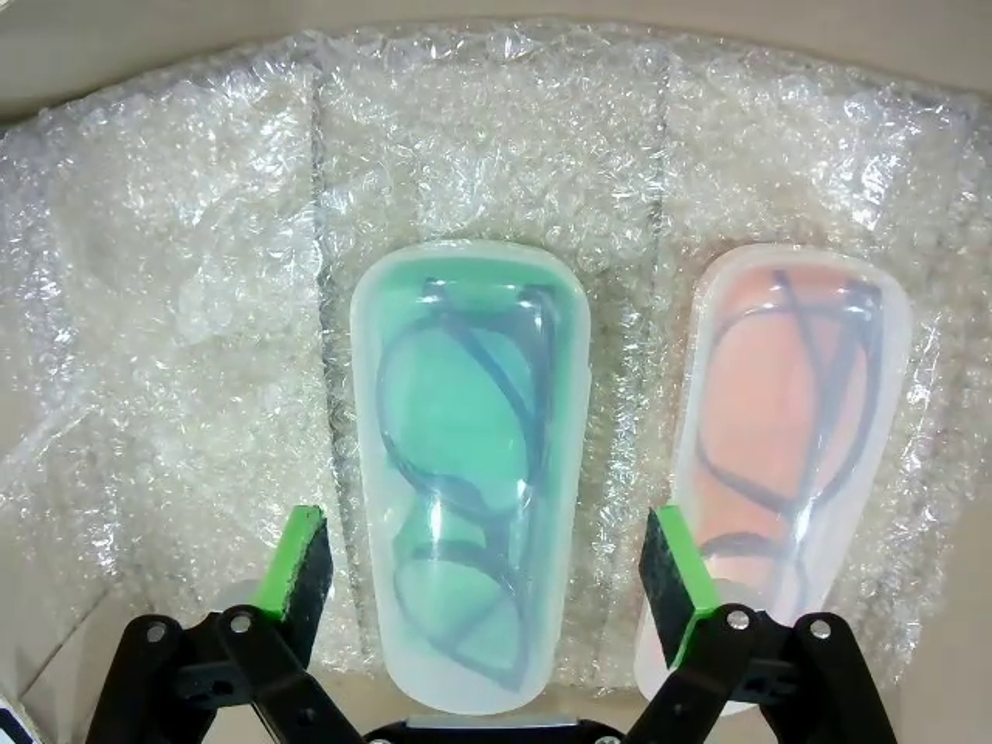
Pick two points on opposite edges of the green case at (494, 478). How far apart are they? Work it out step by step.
Physical size ~ 6.7 cm
Opposite edges: (361, 478), (578, 478)
Size in pixels = 578 - 361 = 217 px
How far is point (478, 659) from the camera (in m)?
0.175
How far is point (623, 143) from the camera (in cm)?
13.7
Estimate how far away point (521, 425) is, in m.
0.149
